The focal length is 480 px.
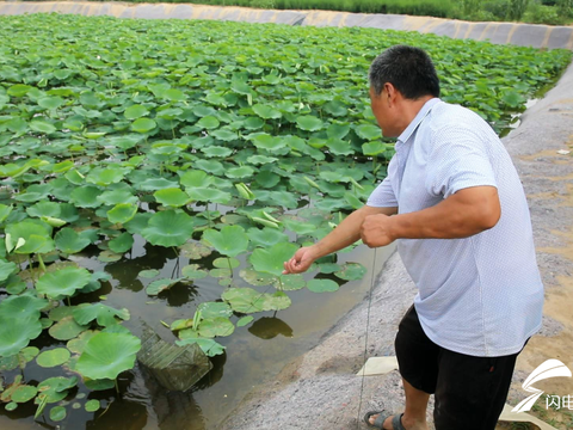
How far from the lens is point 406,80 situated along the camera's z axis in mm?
1262

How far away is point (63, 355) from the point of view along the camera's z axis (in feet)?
7.36

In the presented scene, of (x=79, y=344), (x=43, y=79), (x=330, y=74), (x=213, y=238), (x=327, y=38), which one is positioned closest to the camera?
(x=79, y=344)

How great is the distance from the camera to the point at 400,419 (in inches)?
65.9

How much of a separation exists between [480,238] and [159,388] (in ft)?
5.42

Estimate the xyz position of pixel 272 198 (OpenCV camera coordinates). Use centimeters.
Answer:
(-11, -13, 378)

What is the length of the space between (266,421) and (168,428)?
0.46 metres

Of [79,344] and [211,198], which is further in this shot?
[211,198]

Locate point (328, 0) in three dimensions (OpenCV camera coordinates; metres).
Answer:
(1.78, -9.11, 20.80)

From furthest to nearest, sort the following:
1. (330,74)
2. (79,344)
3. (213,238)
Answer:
(330,74) > (213,238) > (79,344)

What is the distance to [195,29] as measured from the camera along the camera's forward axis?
1315 centimetres

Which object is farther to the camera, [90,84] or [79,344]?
[90,84]

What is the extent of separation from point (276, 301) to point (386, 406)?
3.55ft

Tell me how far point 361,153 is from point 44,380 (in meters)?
3.72

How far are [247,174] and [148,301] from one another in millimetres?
1440

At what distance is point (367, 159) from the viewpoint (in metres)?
5.03

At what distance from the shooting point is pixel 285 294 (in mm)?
2964

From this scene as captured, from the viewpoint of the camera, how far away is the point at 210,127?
4841 millimetres

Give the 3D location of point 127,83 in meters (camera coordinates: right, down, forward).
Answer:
(-2.14, -1.77, 6.37)

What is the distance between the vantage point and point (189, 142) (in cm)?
461

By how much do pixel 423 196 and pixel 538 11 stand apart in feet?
62.7

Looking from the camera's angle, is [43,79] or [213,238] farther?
[43,79]

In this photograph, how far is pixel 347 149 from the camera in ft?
15.3
